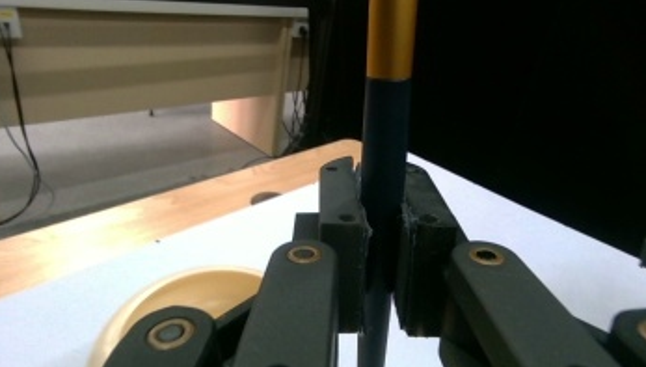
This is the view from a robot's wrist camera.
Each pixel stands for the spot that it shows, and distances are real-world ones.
Now find how far the point at (90, 261) is from the point at (41, 81).

3.9 feet

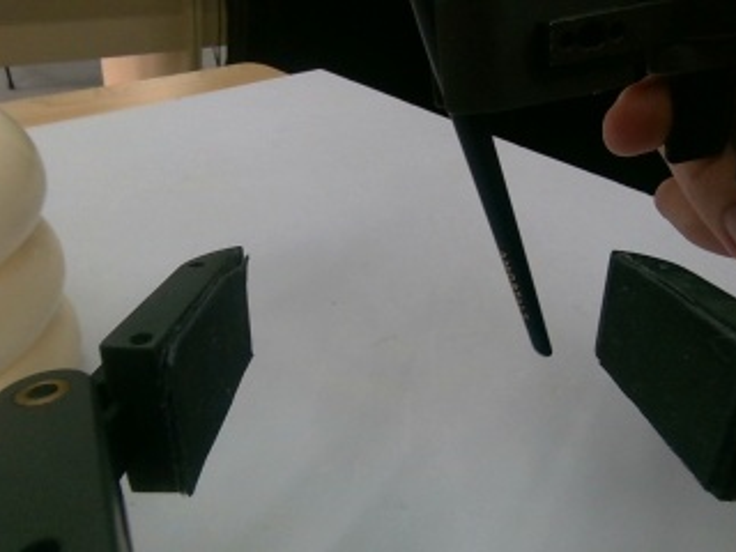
Now find how far the point at (3, 192) is from the point at (711, 415).

0.5 feet

